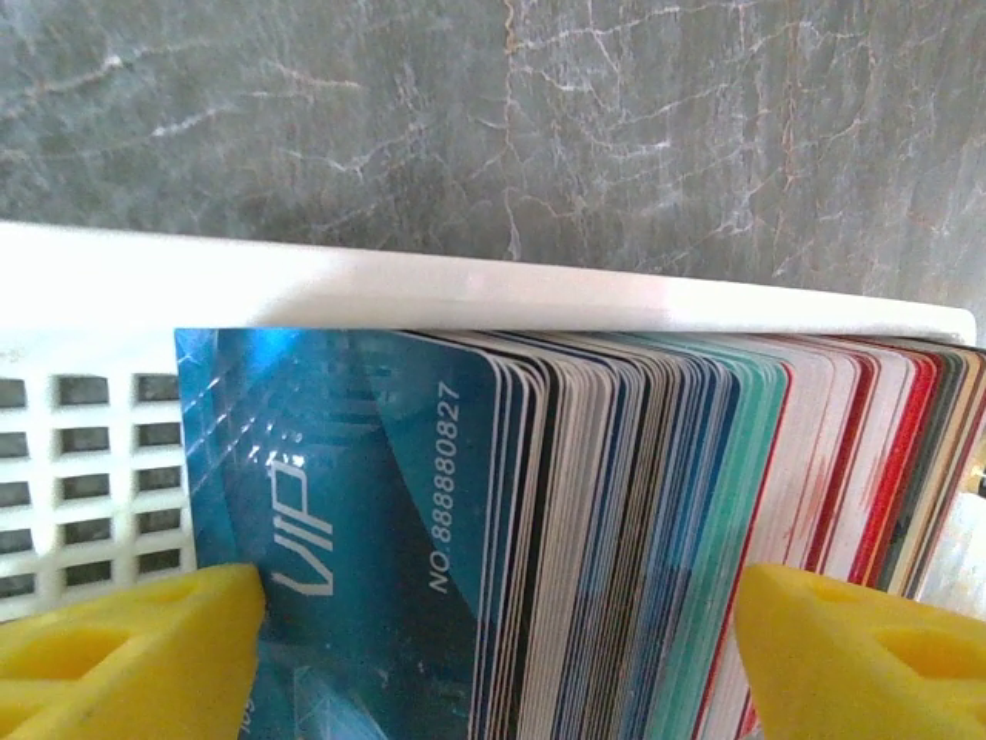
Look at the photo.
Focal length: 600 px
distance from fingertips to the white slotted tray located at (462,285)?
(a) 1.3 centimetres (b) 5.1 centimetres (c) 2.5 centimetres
b
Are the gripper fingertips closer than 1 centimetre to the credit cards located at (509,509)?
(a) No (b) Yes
a
